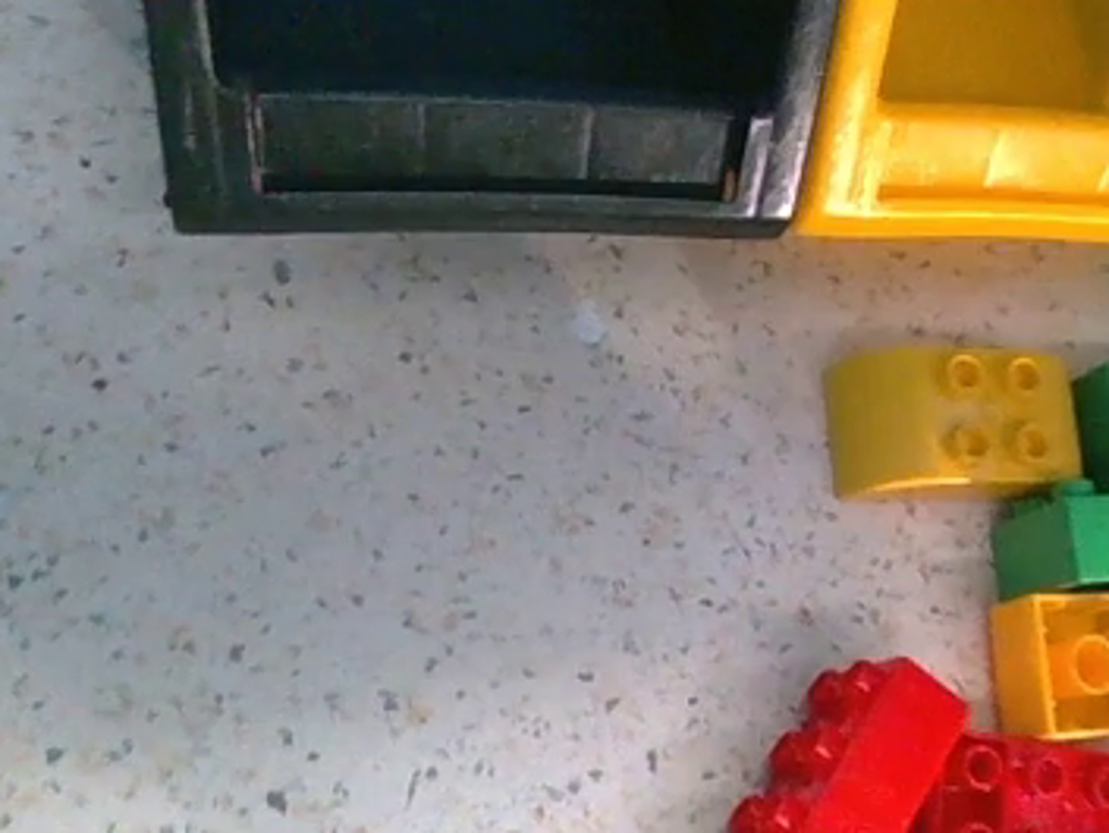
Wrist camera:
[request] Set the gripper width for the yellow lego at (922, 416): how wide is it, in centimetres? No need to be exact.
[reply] Maybe 3cm.
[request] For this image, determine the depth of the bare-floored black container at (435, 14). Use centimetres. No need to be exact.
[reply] It's roughly 27cm from the lens.
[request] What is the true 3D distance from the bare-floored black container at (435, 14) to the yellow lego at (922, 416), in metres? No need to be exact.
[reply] Approximately 0.14m.
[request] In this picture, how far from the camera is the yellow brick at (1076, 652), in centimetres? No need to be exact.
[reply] I'd say 27cm.
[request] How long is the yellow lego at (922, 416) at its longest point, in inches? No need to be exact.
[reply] Approximately 2in.
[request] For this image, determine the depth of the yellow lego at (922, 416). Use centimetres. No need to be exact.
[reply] It's about 27cm away.
